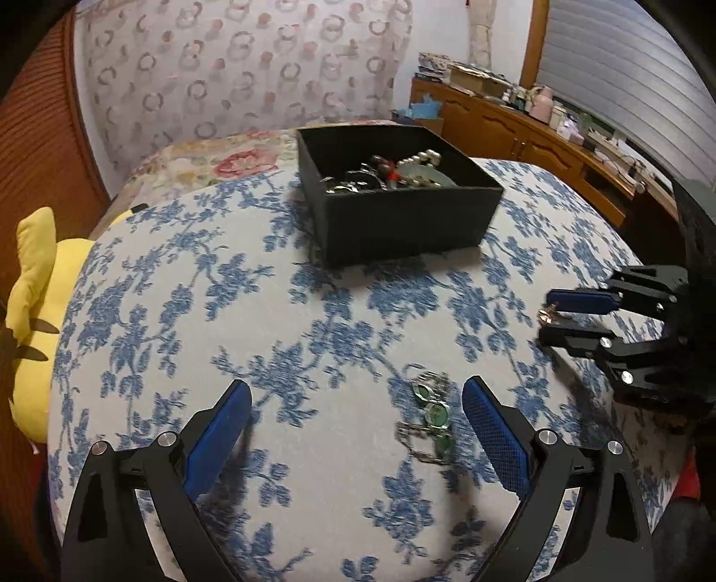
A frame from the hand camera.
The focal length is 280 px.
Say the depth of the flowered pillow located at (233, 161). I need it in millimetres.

903 millimetres

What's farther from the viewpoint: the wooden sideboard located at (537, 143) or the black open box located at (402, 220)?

the wooden sideboard

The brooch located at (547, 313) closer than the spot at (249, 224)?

yes

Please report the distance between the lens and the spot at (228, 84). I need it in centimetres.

123.7 centimetres

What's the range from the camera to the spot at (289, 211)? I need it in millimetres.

220 millimetres

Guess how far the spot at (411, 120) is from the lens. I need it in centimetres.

130.2 centimetres

